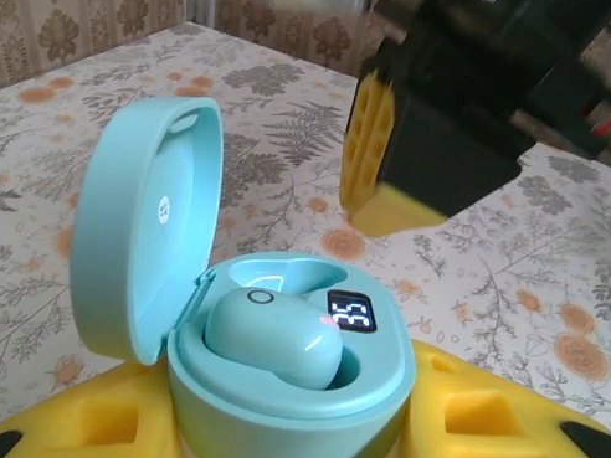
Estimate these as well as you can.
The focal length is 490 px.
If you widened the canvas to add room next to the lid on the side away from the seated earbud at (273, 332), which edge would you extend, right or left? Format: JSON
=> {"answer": "left"}
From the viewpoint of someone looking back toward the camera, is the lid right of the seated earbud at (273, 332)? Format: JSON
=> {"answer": "yes"}
